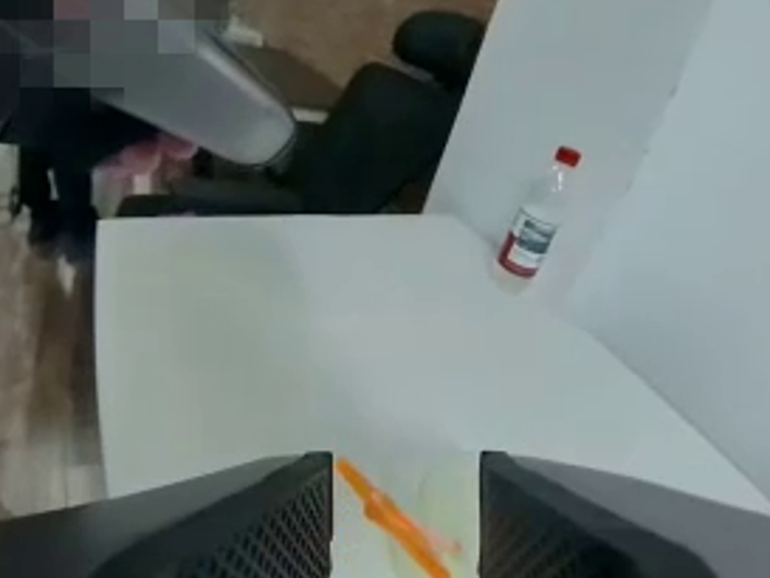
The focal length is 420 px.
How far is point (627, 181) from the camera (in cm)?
51.6
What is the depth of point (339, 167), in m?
1.094
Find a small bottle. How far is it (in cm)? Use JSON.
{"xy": [542, 212], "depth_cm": 55.7}
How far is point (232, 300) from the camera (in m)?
0.456
